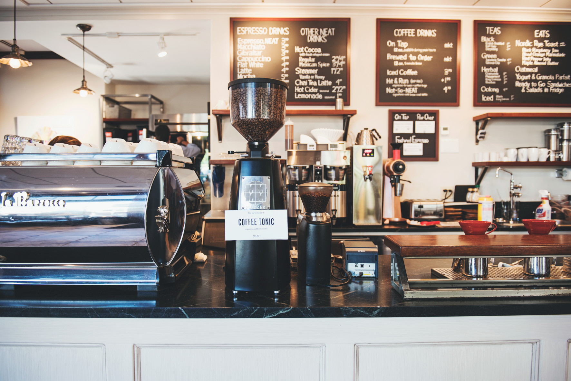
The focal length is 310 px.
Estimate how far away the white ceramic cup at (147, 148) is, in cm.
112.2
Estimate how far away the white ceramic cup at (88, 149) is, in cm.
116.1
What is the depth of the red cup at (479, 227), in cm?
114.8
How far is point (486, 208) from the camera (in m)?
2.604
